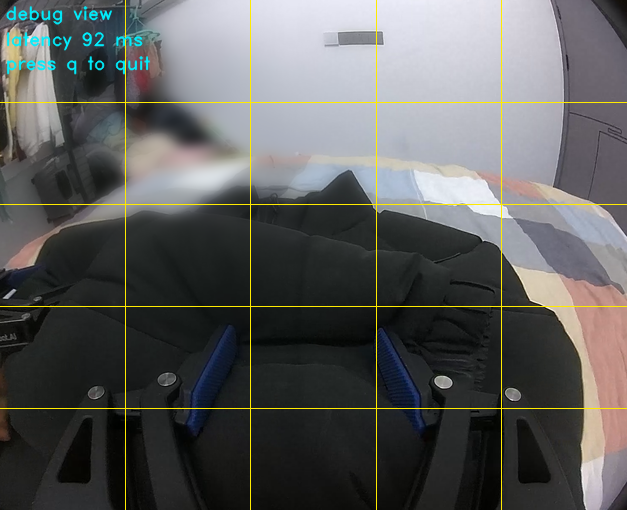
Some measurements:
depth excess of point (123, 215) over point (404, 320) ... 37.1 cm.
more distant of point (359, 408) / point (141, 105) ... Point (141, 105).
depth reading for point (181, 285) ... 10.5 cm.
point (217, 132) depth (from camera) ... 158.7 cm.
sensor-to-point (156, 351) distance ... 8.9 cm.
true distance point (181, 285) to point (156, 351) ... 3.2 cm.
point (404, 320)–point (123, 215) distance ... 61.9 cm.
